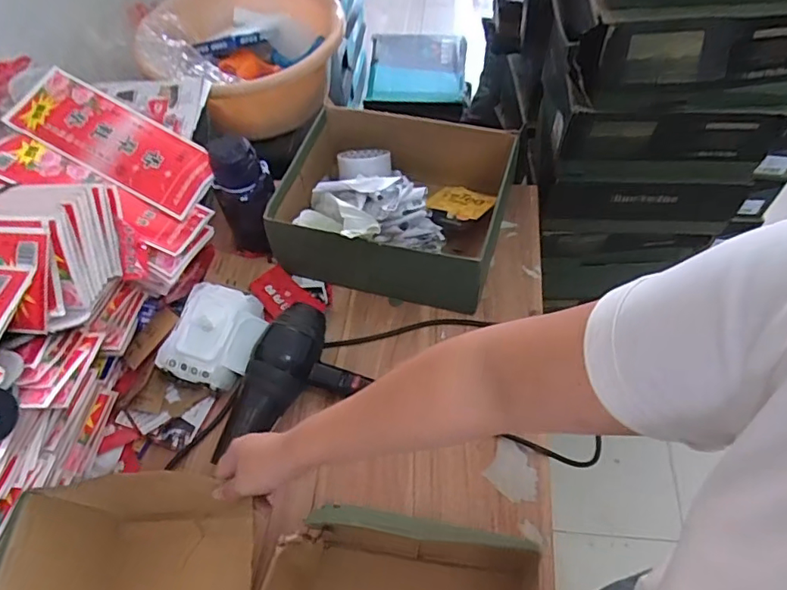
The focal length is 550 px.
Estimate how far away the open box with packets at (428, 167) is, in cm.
85.4
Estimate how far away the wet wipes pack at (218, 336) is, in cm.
77.2
